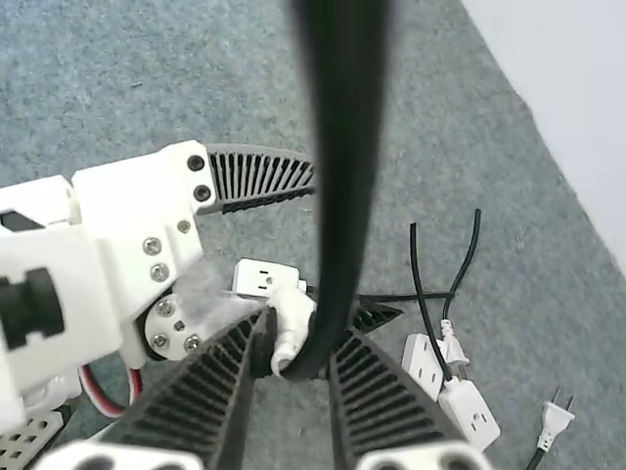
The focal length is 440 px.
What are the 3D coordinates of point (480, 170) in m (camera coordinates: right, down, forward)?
(0.156, -0.064, 0.435)

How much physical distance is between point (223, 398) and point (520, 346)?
36.1 cm

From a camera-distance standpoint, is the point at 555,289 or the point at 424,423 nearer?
the point at 424,423

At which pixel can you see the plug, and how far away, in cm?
[289,324], 12.8 cm

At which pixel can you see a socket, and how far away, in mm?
[265,279], 333 mm

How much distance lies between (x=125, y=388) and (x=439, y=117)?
1.195 ft

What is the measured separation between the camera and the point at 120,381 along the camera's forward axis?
308 millimetres

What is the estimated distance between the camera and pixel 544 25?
43.7 cm

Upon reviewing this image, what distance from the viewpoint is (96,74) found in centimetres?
37.3

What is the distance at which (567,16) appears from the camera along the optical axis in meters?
0.412

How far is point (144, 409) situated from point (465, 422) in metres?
0.313

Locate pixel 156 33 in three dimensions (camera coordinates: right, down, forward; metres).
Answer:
(-0.150, -0.182, 0.400)

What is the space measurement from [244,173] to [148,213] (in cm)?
3.8

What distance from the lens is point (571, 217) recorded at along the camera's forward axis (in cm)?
44.0

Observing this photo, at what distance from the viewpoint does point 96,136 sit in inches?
13.97

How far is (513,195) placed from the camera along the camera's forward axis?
0.433 meters

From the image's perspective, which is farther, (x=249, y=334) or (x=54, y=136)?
(x=54, y=136)

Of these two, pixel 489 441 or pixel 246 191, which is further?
pixel 489 441

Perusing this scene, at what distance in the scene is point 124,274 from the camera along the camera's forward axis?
0.407ft
